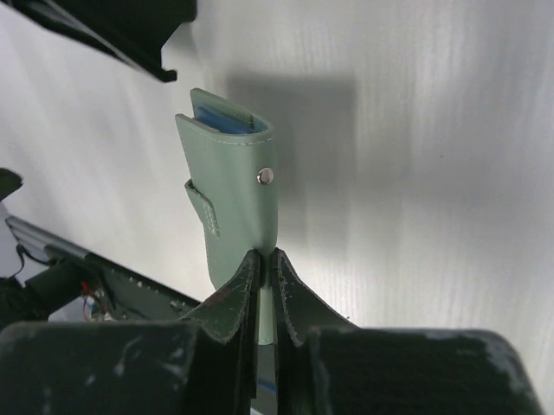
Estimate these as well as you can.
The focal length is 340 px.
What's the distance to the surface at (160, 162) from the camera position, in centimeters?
Its depth is about 25.9 centimeters.
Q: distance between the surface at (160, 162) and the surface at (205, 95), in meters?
That's roughly 0.119 meters.
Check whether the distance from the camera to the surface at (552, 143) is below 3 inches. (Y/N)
N
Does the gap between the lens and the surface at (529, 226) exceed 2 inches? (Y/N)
Y
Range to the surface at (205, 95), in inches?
That's 6.1 inches.
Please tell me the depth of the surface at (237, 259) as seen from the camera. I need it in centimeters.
That's 16.0 centimeters.
